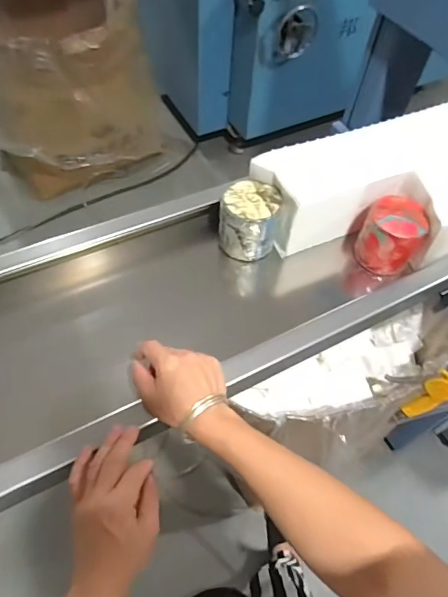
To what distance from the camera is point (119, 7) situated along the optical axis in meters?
1.672

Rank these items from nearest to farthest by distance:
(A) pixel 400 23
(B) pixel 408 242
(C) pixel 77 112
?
1. (B) pixel 408 242
2. (A) pixel 400 23
3. (C) pixel 77 112

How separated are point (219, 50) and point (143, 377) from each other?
1.593 metres

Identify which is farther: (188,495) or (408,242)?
(188,495)

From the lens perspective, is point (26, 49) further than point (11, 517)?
Yes

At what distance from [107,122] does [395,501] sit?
1.663m

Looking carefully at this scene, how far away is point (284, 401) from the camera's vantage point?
0.945 metres

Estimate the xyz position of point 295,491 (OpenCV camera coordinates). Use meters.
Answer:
(0.065, 0.175, 0.411)

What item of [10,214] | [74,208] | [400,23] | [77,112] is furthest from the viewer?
[10,214]

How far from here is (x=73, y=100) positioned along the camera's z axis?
5.026 ft

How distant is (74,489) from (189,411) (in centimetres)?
13.2

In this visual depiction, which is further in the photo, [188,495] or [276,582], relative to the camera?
[188,495]

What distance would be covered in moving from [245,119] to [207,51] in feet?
1.014

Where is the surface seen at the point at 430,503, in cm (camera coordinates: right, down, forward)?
(64.4, 63.6, 140.7)

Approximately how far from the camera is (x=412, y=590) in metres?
0.330

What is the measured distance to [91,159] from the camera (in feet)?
5.908

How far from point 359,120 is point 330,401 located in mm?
640

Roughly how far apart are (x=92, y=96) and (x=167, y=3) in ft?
1.832

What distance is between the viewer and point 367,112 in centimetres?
99.4

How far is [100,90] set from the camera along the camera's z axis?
157.6cm

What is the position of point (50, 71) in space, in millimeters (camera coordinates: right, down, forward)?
(-560, -734, 1426)

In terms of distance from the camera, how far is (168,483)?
1.295 m

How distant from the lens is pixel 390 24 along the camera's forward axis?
840 millimetres
